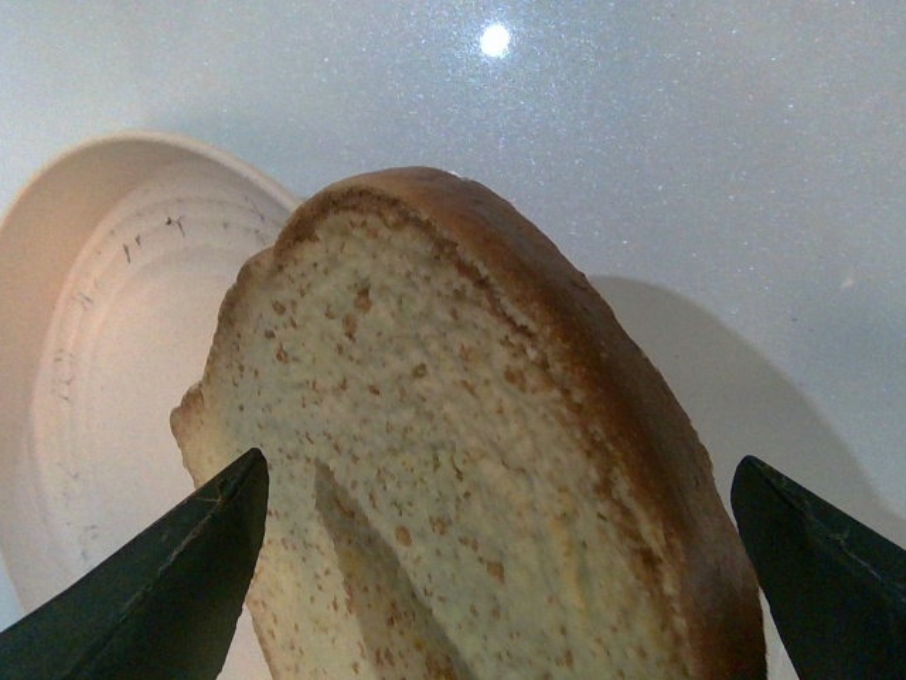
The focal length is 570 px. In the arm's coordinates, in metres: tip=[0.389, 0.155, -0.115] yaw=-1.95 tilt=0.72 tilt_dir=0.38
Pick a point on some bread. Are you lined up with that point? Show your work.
Bread: pixel (496, 502)
Spot straight below the gripper: (497, 473)
Error right in the image ≈ 0.011 m
Error up in the image ≈ 0.003 m
Image right, in the arm's axes = (cos(yaw), sin(yaw)) = (cos(-1.95), sin(-1.95)) = (-0.370, -0.929)
Image up, in the arm's axes = (-sin(yaw), cos(yaw)) = (0.929, -0.370)
Move = error right × image right + error up × image up = 0.011 × (-0.370, -0.929) + 0.003 × (0.929, -0.370) = (-0.001, -0.011) m
New position = tip + move = (0.389, 0.155) + (-0.001, -0.011) = (0.388, 0.144) m
Distance to move = √((-0.001)² + (-0.011)²) = 0.011 m
Lined up (within 0.02 m)? 0.011 < 0.02, so yes
